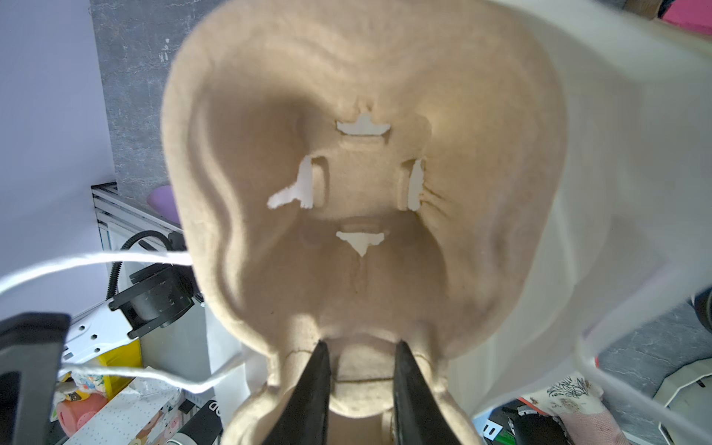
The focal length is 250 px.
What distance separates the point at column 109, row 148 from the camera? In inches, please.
21.4 inches

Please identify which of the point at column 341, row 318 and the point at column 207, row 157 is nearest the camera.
The point at column 207, row 157

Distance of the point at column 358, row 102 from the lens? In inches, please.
2.9 inches

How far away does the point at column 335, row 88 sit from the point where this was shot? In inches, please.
2.6 inches

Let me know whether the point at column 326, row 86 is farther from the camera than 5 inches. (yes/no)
No

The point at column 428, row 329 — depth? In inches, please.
3.5 inches

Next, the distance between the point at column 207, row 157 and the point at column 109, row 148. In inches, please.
27.9 inches

